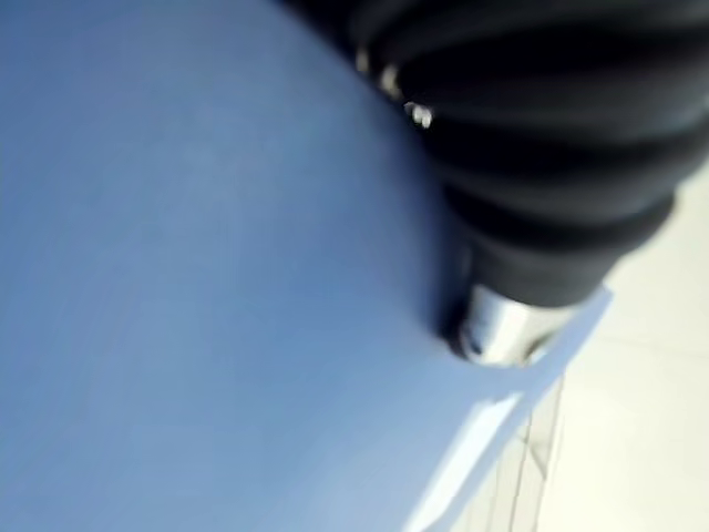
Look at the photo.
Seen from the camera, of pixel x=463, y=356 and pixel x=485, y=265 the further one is pixel x=463, y=356.
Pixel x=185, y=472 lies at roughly 0.056 m from the camera.
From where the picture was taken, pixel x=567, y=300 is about 0.062 m away.
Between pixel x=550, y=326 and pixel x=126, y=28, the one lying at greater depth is pixel x=550, y=326.
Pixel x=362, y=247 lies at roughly 0.062 m from the camera.
